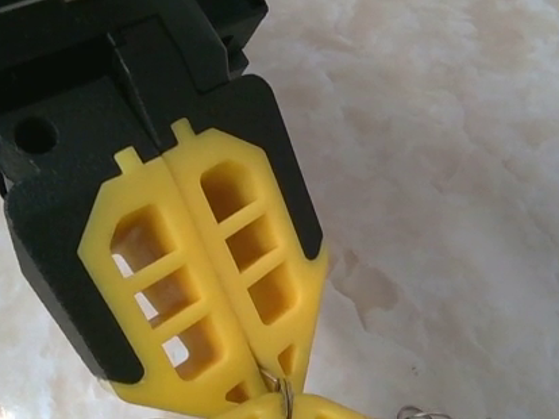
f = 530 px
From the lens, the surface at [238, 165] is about 10.0 cm away.
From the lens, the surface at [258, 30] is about 39.3 cm away.
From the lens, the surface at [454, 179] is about 30.9 cm away.
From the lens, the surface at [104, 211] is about 8.6 cm away.
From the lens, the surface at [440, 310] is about 26.5 cm away.
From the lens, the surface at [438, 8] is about 39.5 cm away.
